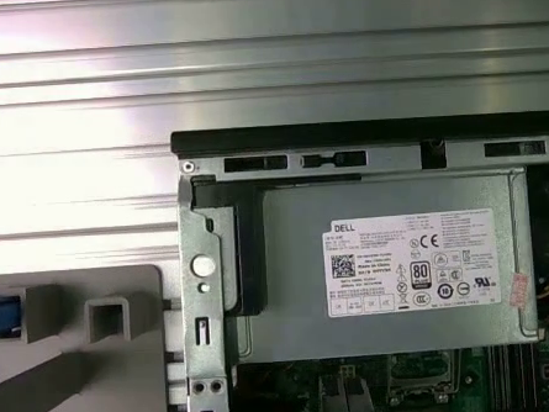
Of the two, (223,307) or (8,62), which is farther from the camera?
(8,62)

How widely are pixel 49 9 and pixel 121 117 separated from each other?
0.10 m

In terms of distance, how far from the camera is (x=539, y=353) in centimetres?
33.7

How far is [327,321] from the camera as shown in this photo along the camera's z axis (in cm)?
21.3

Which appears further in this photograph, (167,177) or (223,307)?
(167,177)

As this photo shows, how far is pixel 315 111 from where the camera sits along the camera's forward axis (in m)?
0.38

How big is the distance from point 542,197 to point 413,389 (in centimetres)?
17.1

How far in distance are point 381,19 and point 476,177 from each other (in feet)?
0.71

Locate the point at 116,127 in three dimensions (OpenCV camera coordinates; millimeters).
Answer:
(-122, -61, 388)

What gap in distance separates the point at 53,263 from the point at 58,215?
37 millimetres

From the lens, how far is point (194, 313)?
20.2 cm

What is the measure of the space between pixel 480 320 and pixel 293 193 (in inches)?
3.96

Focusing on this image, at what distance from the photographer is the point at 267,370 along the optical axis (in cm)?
34.7

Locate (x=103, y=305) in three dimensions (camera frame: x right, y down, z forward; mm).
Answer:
(-118, 68, 343)

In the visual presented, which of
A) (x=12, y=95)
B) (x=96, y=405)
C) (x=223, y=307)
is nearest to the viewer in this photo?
(x=223, y=307)

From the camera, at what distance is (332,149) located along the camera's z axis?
0.21 m

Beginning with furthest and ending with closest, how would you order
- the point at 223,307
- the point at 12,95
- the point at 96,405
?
the point at 12,95, the point at 96,405, the point at 223,307

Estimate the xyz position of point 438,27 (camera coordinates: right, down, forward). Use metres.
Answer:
(0.130, -0.141, 0.378)

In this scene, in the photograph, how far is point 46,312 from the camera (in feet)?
1.18

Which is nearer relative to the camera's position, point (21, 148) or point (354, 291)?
point (354, 291)

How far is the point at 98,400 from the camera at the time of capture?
0.37 meters

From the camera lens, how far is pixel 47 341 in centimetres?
37.3

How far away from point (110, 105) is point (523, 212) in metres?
0.31
